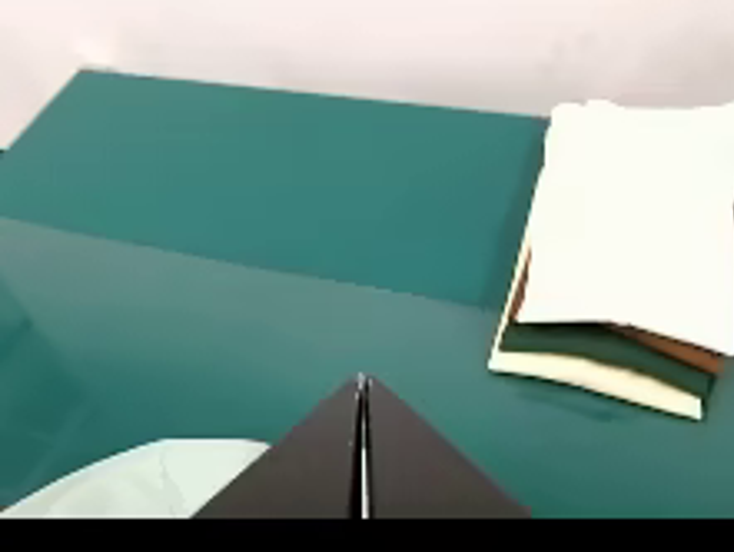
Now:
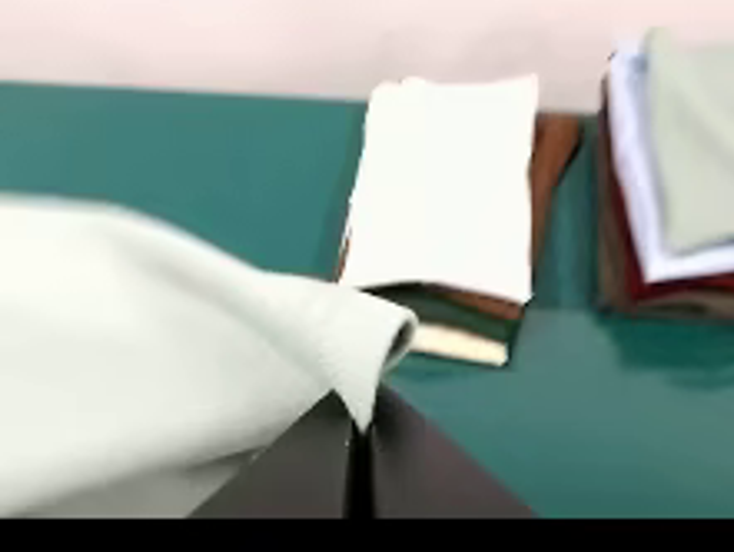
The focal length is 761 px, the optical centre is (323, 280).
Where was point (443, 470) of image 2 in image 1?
on the gripper
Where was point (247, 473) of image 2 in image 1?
on the gripper
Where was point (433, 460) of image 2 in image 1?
on the gripper
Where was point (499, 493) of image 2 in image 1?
on the gripper
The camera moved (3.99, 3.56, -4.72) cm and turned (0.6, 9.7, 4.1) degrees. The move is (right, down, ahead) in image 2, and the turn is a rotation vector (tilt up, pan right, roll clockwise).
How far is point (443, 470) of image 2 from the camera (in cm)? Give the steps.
Match in image 1: it moves with the camera, so can't triangulate
Depth by eye ≈ 11.8 cm
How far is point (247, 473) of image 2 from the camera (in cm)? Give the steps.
Match in image 1: it moves with the camera, so can't triangulate
Depth by eye ≈ 11.8 cm
